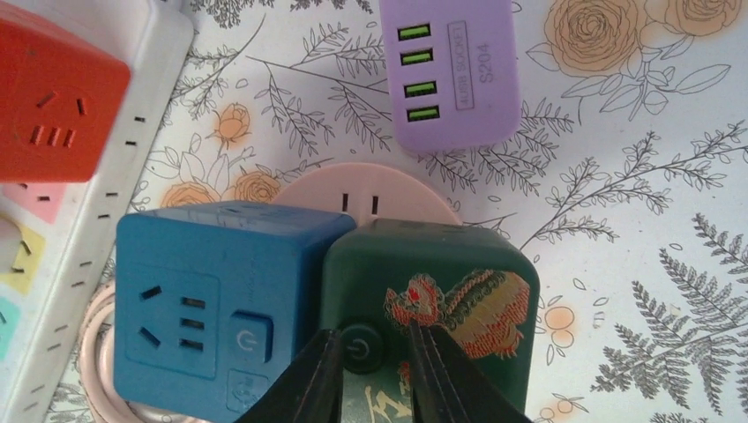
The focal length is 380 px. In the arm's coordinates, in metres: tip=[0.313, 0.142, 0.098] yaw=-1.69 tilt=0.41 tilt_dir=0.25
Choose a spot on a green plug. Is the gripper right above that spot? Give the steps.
Green plug: pixel (458, 282)
Where the gripper would land: (383, 348)
Gap right in the image ≈ 0.019 m
Gap up in the image ≈ 0.017 m
Image right, in the arm's axes = (cos(yaw), sin(yaw)) = (cos(-1.69), sin(-1.69)) = (-0.119, -0.993)
Image up, in the arm's axes = (-sin(yaw), cos(yaw)) = (0.993, -0.119)
Move = gap right × image right + gap up × image up = 0.019 × (-0.119, -0.993) + 0.017 × (0.993, -0.119) = (0.015, -0.021) m
Goal = tip + move = (0.313, 0.142) + (0.015, -0.021) = (0.328, 0.121) m
Length of the move = √(0.015² + (-0.021)²) = 0.026 m
Lined up (within 0.02 m)? 0.026 ≥ 0.02, so no
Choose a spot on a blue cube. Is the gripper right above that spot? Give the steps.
Blue cube: pixel (211, 291)
Where the gripper would land: (383, 348)
Gap right in the image ≈ -0.048 m
Gap up in the image ≈ 0.013 m
Image right, in the arm's axes = (cos(yaw), sin(yaw)) = (cos(-1.69), sin(-1.69)) = (-0.119, -0.993)
Image up, in the arm's axes = (-sin(yaw), cos(yaw)) = (0.993, -0.119)
Move = gap right × image right + gap up × image up = -0.048 × (-0.119, -0.993) + 0.013 × (0.993, -0.119) = (0.019, 0.046) m
Goal = tip + move = (0.313, 0.142) + (0.019, 0.046) = (0.332, 0.188) m
Length of the move = √(0.019² + 0.046²) = 0.050 m
Lined up (within 0.02 m)? 0.050 ≥ 0.02, so no
